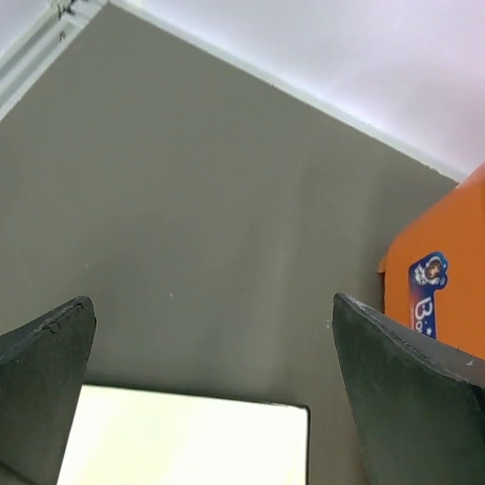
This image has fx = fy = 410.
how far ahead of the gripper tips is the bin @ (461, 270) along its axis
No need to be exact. Around 0.09 metres
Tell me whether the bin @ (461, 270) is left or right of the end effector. Right
